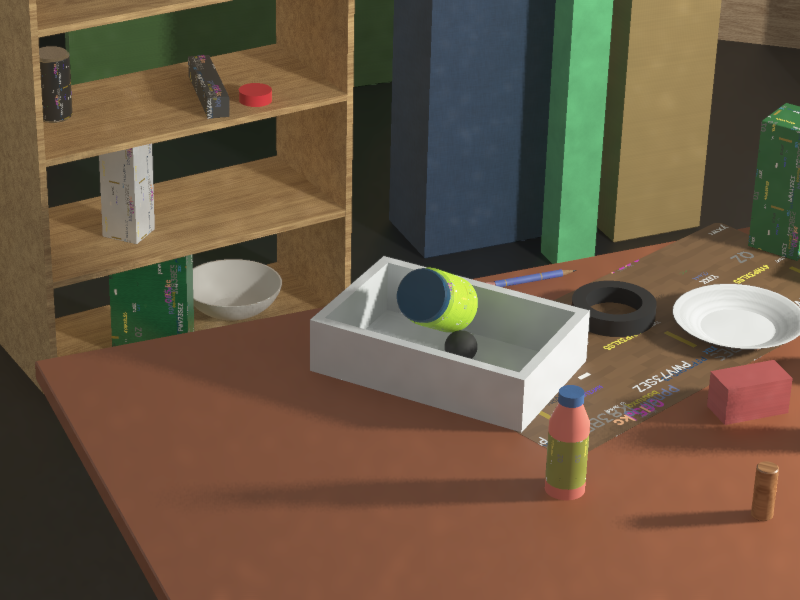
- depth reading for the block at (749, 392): 2.76 m.
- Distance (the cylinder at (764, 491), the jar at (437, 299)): 0.49 m.
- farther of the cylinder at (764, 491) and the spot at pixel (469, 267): The spot at pixel (469, 267).
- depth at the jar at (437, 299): 2.79 m.
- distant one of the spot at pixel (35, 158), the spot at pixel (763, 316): The spot at pixel (35, 158).
